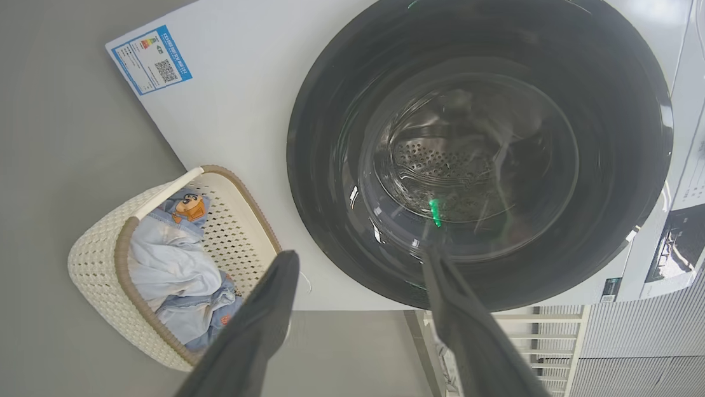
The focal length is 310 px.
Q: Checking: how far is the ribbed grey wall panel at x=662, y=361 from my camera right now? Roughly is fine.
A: 150 cm
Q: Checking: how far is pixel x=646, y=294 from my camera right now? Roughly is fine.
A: 50 cm
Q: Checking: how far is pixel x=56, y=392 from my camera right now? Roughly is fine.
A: 34 cm
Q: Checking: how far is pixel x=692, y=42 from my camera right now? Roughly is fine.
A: 30 cm
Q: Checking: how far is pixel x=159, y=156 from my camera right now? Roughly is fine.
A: 50 cm
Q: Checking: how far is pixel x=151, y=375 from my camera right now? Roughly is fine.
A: 45 cm
